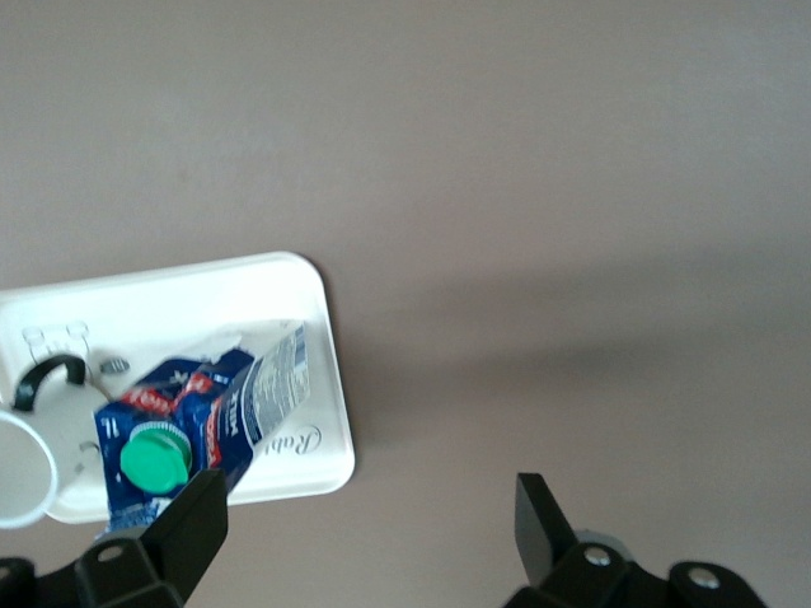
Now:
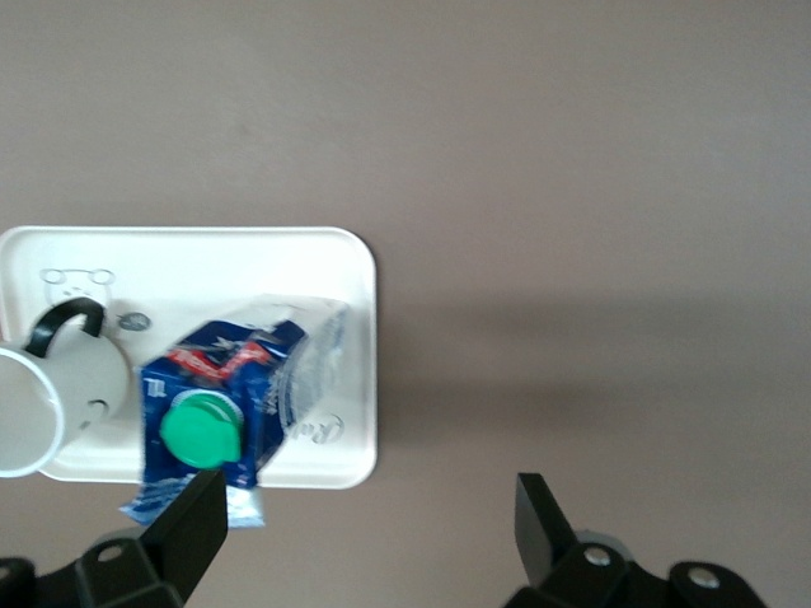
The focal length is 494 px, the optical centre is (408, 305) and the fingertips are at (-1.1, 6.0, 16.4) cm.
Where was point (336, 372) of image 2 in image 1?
[303, 385]
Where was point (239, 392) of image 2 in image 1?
[183, 421]
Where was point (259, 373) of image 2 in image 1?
[200, 401]
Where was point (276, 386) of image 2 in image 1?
[235, 408]
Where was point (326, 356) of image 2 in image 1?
[288, 372]
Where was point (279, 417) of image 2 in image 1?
[244, 436]
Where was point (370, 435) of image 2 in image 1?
[347, 440]
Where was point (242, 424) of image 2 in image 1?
[189, 449]
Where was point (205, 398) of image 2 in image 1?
[154, 431]
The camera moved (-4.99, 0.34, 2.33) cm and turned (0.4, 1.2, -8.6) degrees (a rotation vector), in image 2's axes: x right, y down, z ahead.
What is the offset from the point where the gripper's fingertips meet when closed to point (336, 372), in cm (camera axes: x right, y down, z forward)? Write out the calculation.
Match in image 1: (303, 385)
Lens distortion: small
Without the rotation = (303, 385) rotated by (-0.4, -1.2, 8.6) degrees = (281, 371)
Disparity in x = 281 - 336 = -55 px
Pixels from centre = 281 - 408 = -127 px
Depth = (focal length × move right - pixels from centre × move ahead) / disparity = (494 × (-4.99) - (-127) × 2.33) / (-55) = (-2465.06 - (-295.91)) / (-55) = -2169.15 / (-55) = 39.4 cm
Right of the camera = (x - centre x) × depth / focal length = (336 - 408) × 39.4 / 494 = -5.7 cm
Down from the camera = (y - centre y) × depth / focal length = (372 - 305) × 39.4 / 494 = 5.3 cm
Offset = (right, down, depth) - fingertips = (-5.7, 5.3, 39.4) - (-1.1, 6.0, 16.4) = (-4.6, -0.7, 23.0) cm
If I closed now, would that point be between the fingertips? no
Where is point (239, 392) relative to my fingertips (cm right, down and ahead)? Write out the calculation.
Match in image 1: (183, 421)
Lens distortion: small
Without the rotation = (183, 421) rotated by (-0.4, -1.2, 8.6) degrees = (155, 390)
Disparity in x = 155 - 239 = -84 px
Pixels from centre = 155 - 408 = -253 px
Depth = (focal length × move right - pixels from centre × move ahead) / disparity = (494 × (-4.99) - (-253) × 2.33) / (-84) = (-2465.06 - (-589.49)) / (-84) = -1875.57 / (-84) = 22.3 cm
Right of the camera = (x - centre x) × depth / focal length = (239 - 408) × 22.3 / 494 = -7.6 cm
Down from the camera = (y - centre y) × depth / focal length = (392 - 305) × 22.3 / 494 = 3.9 cm
Offset = (right, down, depth) - fingertips = (-7.6, 3.9, 22.3) - (-1.1, 6.0, 16.4) = (-6.5, -2.1, 5.9) cm
If I closed now, would that point be between the fingertips? no
